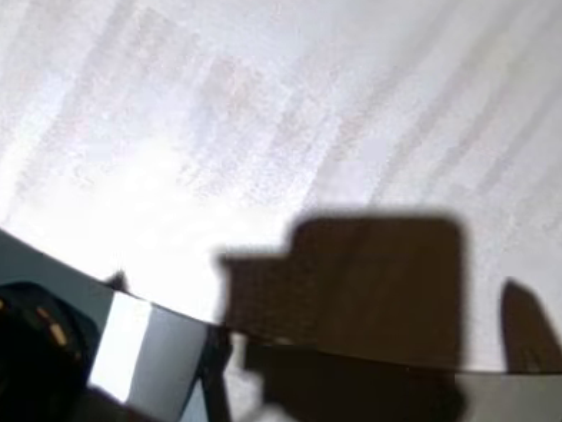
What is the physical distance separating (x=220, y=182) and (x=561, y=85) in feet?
0.32

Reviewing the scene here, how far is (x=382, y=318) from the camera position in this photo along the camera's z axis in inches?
10.34

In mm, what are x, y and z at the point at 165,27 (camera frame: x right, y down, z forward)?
(-34, -51, 270)

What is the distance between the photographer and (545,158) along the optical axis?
0.862ft

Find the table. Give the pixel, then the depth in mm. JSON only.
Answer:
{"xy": [311, 10], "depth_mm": 269}

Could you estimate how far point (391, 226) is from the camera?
0.867 ft

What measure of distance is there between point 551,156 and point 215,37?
0.10 meters

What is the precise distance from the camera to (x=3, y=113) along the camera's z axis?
0.27 m

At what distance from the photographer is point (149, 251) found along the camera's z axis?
26.4 centimetres

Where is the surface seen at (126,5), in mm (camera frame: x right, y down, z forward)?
(-45, -58, 270)

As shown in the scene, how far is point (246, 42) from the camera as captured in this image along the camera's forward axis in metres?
0.27

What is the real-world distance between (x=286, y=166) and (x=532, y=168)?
68 mm

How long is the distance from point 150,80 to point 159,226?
0.137 feet

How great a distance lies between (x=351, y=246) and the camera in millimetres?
264

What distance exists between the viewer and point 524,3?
0.27 m
